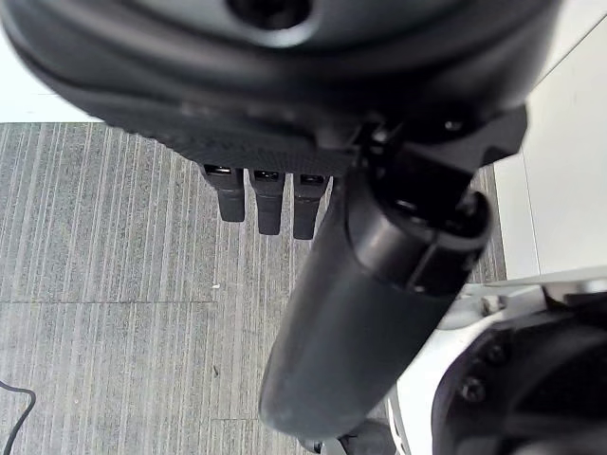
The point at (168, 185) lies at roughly 62 cm from the camera.
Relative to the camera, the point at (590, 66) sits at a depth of 43 cm.
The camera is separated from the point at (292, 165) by 7 cm.
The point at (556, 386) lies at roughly 9 cm from the camera.
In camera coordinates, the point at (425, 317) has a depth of 6 cm.
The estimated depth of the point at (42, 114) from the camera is 62 cm.
